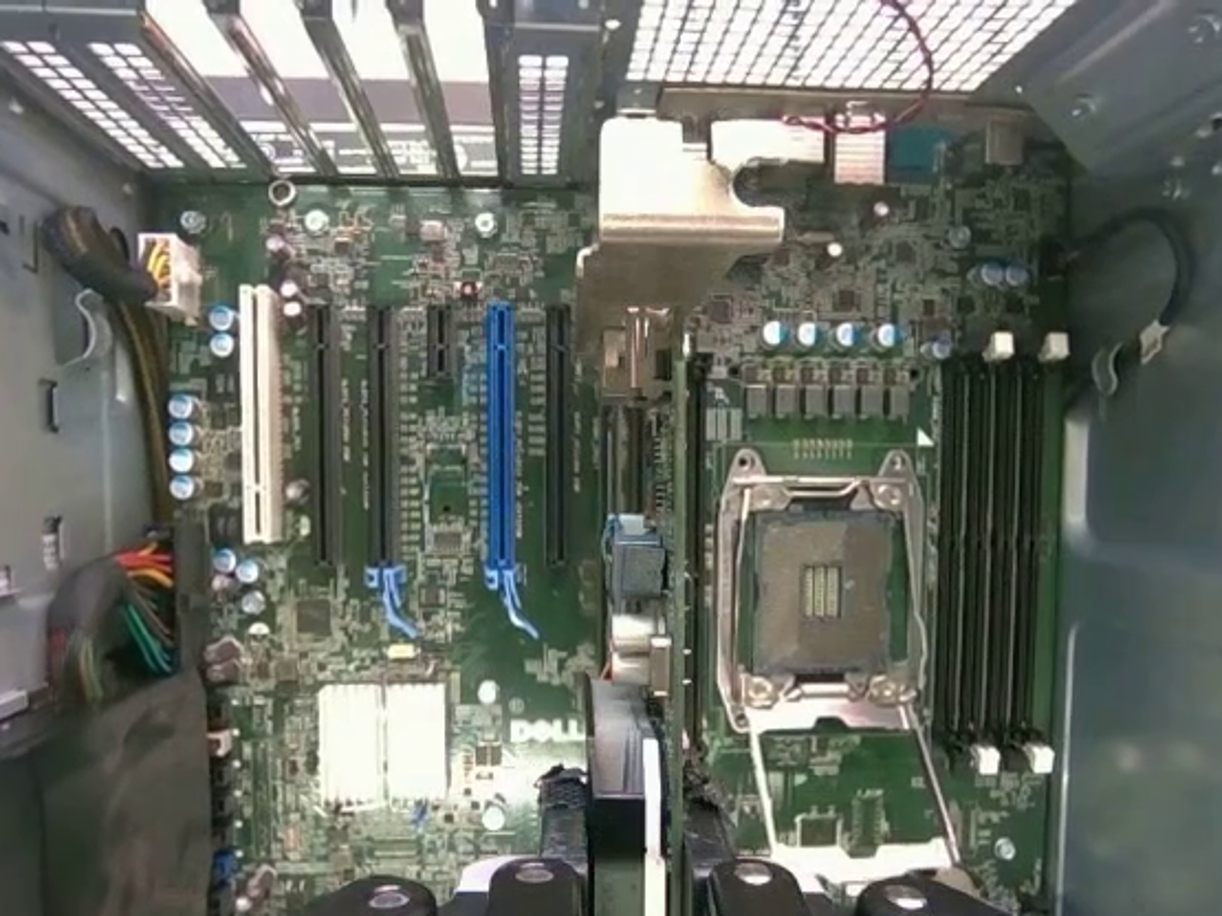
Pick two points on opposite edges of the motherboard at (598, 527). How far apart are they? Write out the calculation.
Real span ≈ 30.4 cm
Opposite edges: (211, 539), (1054, 513)
Apparent span = √((1054 − 211)² + (539 − 513)²) = 843 px
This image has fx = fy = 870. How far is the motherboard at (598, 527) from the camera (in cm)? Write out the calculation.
Distance = focal length × real span ÷ apparent span = 870 × 30.4 ÷ 843 = 31.4 cm
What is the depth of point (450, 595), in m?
0.31
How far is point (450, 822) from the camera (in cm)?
31.2
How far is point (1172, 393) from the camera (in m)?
0.27
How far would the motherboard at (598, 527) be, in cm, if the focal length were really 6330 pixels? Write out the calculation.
Distance = focal length × real span ÷ apparent span = 6330 × 30.4 ÷ 843 = 228.3 cm
